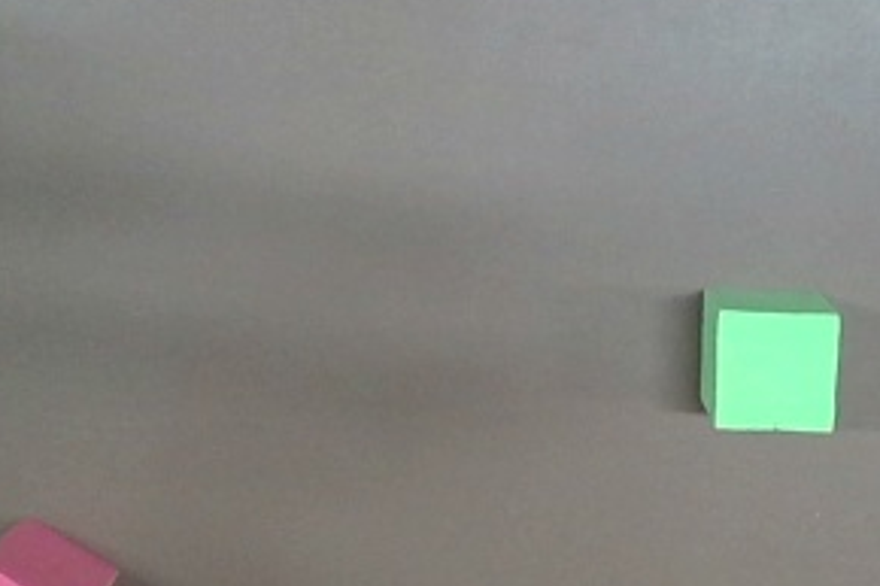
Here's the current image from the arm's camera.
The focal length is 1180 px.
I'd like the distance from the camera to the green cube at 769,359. 22.4 in.
